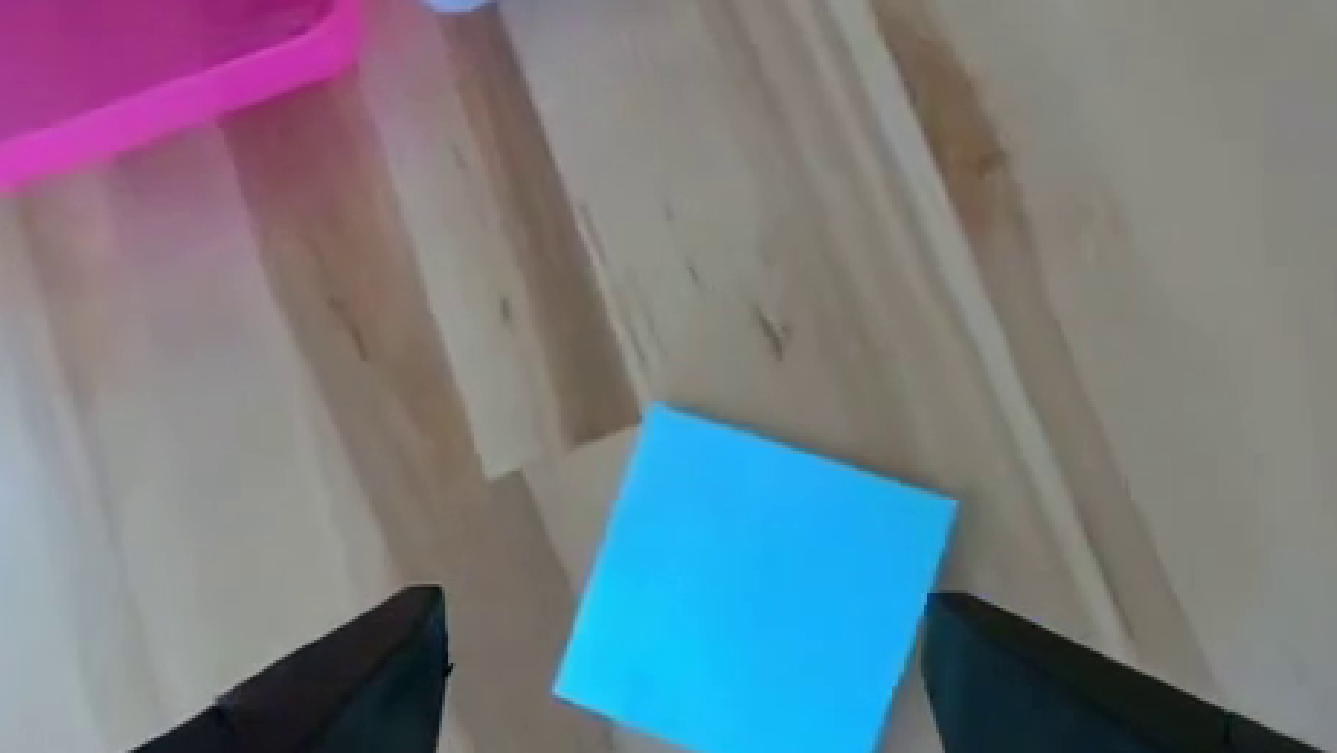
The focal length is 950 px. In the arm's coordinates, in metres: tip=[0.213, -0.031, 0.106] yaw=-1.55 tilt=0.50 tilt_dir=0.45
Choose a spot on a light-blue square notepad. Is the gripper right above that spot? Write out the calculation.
Light-blue square notepad: pixel (771, 550)
Going straight down, the gripper lands at: (776, 602)
Error right in the image ≈ -0.001 m
Error up in the image ≈ 0.012 m
Image right, in the arm's axes = (cos(yaw), sin(yaw)) = (cos(-1.55), sin(-1.55)) = (0.021, -1.000)
Image up, in the arm's axes = (-sin(yaw), cos(yaw)) = (1.000, 0.021)
Move = error right × image right + error up × image up = -0.001 × (0.021, -1.000) + 0.012 × (1.000, 0.021) = (0.012, 0.001) m
Goal = tip + move = (0.213, -0.031) + (0.012, 0.001) = (0.225, -0.030) m
Length of the move = √(0.012² + 0.001²) = 0.012 m
Lined up (within 0.02 m)? 0.012 < 0.02, so yes
